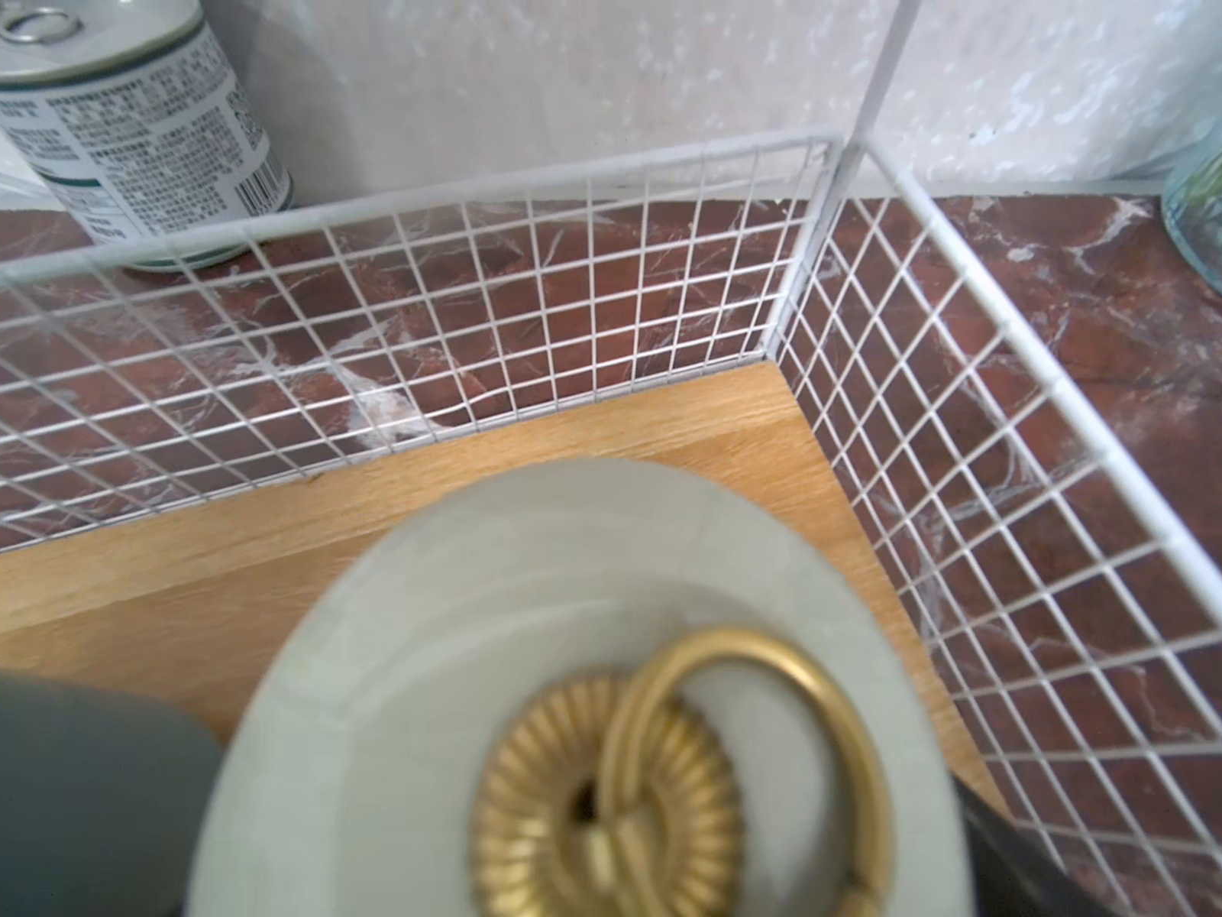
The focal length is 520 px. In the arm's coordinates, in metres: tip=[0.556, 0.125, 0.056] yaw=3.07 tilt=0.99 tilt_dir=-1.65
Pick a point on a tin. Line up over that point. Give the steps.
Tin: pixel (108, 87)
Going straight down, the gripper lands at: (633, 763)
Offset right in the image ~ -0.160 m
Offset up in the image ~ 0.161 m
Image right, in the arm's axes = (cos(yaw), sin(yaw)) = (cos(3.07), sin(3.07)) = (-0.997, 0.072)
Image up, in the arm's axes = (-sin(yaw), cos(yaw)) = (-0.072, -0.997)
Move = offset right * image right + offset up * image up = -0.160 * (-0.997, 0.072) + 0.161 * (-0.072, -0.997) = (0.148, -0.172) m
New position = tip + move = (0.556, 0.125) + (0.148, -0.172) = (0.704, -0.047) m
Distance to move = sqrt(0.148**2 + (-0.172)**2) = 0.227 m
Lined up before the move (within 0.02 m)? 0.227 >= 0.02, so no
